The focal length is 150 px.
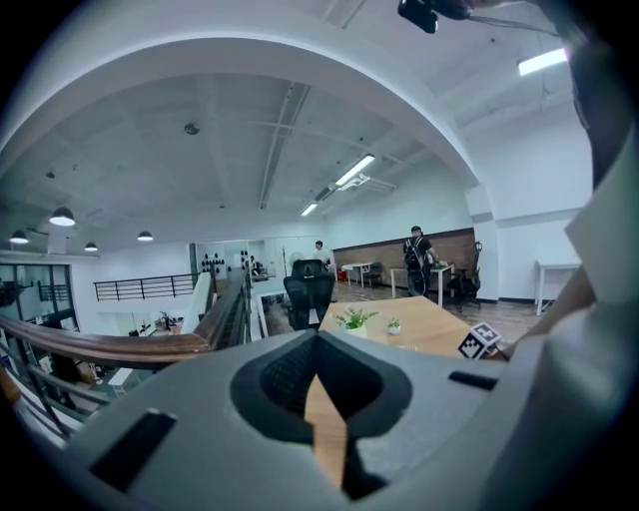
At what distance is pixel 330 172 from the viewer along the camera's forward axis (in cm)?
386.9

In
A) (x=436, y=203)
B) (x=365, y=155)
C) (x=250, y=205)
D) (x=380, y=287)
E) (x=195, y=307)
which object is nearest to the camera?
(x=365, y=155)

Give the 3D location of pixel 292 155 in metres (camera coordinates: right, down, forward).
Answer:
(-0.605, -2.249, 2.995)

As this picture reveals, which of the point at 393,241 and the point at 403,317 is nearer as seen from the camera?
the point at 403,317

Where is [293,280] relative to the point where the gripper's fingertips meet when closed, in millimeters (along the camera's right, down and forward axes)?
(-261, 195, 1335)

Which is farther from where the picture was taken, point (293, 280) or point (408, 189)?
point (408, 189)

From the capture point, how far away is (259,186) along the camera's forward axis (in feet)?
14.02

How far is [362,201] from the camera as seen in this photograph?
190.51 inches

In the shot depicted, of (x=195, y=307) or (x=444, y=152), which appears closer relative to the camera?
(x=444, y=152)

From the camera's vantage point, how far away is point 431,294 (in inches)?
119.34

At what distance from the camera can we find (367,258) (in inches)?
200.89

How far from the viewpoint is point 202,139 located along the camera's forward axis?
1945 millimetres

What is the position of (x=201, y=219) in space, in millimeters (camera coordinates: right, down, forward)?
(-4058, -1257, 4365)

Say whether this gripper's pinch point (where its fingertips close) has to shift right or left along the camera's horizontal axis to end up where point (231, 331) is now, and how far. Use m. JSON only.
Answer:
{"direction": "left", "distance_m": 0.532}

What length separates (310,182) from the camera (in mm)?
4362

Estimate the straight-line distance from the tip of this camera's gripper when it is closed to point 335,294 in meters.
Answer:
4.48

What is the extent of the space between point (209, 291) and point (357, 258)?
540.8cm

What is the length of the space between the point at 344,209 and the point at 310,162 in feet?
8.79

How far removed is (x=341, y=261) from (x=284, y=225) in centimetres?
283.6

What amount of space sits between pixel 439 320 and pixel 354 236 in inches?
195.35

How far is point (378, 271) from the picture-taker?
467.9 centimetres

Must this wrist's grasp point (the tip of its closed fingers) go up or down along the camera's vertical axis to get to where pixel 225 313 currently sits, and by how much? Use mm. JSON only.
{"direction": "down", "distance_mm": 171}

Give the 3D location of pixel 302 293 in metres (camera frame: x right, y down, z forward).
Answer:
(-0.174, 0.393, 1.504)

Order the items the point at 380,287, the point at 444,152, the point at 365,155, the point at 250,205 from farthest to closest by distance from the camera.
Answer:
1. the point at 250,205
2. the point at 380,287
3. the point at 365,155
4. the point at 444,152

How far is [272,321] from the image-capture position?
9.072 feet

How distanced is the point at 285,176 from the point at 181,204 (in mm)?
3895

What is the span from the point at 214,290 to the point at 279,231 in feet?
10.86
